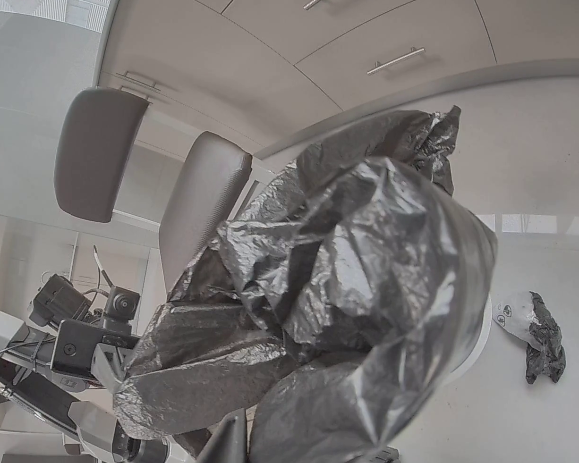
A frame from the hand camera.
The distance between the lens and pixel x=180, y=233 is 53.8cm.
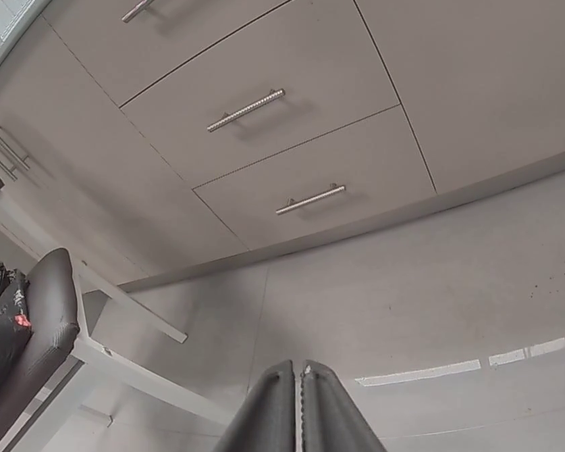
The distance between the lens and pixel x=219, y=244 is 86.0cm.
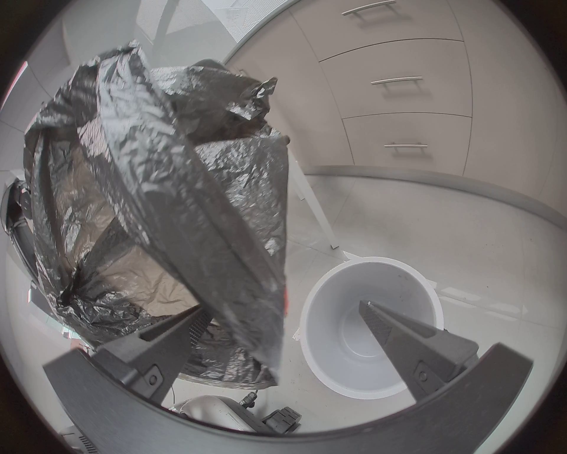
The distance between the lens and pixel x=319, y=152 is 69.3cm.
